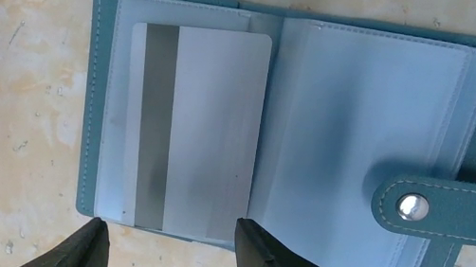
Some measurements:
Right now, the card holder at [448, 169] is 0.10 m from the gripper tips.
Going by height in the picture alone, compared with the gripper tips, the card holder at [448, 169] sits higher.
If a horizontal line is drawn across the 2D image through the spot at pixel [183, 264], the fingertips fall above it.
